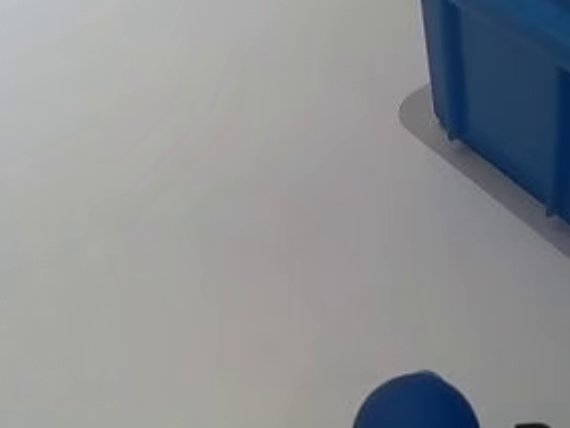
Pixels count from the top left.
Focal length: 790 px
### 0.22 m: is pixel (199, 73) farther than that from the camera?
Yes.

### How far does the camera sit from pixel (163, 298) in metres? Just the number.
0.237

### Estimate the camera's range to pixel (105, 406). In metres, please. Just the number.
0.215

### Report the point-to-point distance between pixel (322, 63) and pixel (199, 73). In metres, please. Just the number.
0.048

